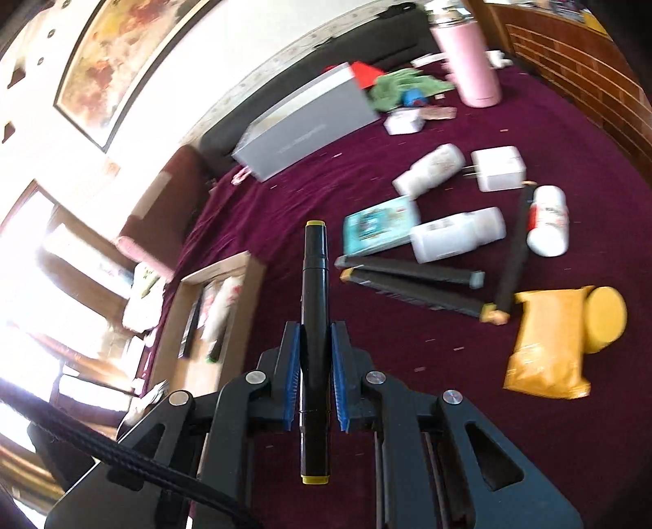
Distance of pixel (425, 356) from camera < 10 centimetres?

No

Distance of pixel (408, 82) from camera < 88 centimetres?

Yes

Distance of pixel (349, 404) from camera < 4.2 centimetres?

No

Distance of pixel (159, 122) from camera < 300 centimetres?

Yes

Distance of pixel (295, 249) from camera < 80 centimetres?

Yes

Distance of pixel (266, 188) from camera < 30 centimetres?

No

